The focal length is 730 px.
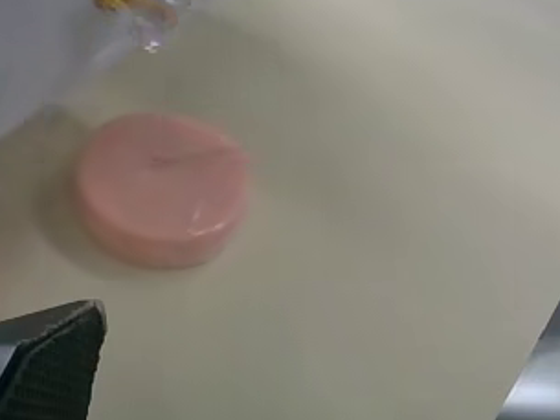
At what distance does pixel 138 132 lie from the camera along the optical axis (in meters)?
0.255

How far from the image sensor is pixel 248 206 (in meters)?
0.260

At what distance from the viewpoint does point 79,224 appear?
23.7cm

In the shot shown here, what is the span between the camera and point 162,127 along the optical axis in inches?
10.23

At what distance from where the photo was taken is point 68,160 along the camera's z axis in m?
0.254

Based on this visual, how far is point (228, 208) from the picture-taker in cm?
24.3

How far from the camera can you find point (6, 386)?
6.8 cm

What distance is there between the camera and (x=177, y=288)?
9.03 inches
